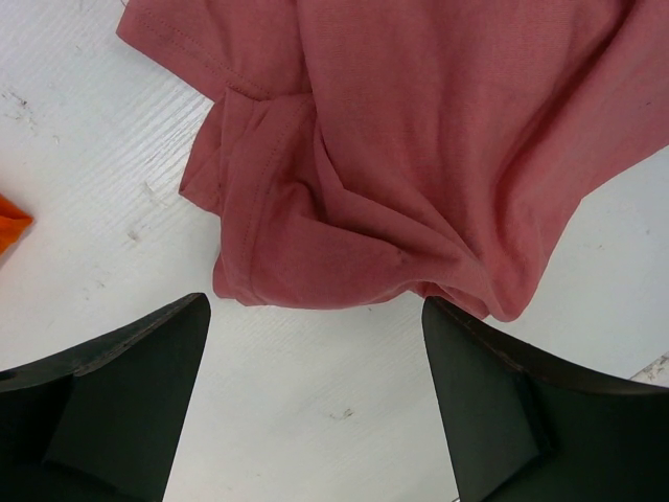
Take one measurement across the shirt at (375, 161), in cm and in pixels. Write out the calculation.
Real size ≈ 26.6 cm
Opposite edges: (188, 161), (639, 161)
Size in the image = 639 − 188 = 451 px
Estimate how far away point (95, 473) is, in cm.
8.0
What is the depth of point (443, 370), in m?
0.127
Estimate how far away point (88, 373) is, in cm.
7.8
